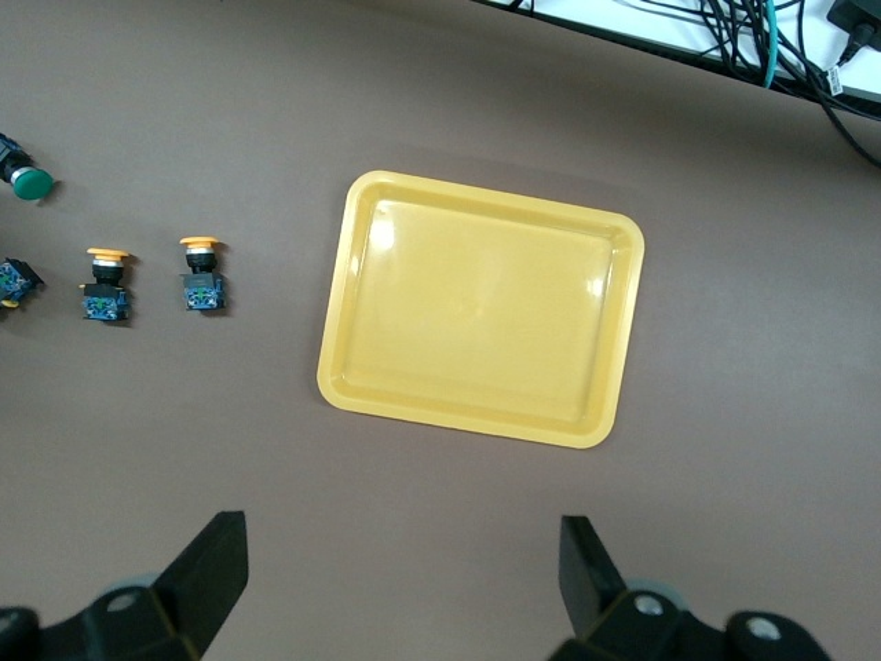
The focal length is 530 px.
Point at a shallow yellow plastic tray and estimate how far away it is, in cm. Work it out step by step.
Pixel: (482, 306)
Edges: (332, 284), (627, 335)
Size in pixels = √((627 − 332)² + (335 − 284)²) = 299 px
Physical size ≈ 33.4 cm
Distance = focal length × physical size ÷ size in pixels = 530 × 33.4 ÷ 299 = 59.2 cm
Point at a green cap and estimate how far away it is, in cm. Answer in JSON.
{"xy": [32, 185], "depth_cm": 57.5}
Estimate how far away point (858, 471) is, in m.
0.626
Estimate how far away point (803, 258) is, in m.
0.620
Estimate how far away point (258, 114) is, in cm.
60.1
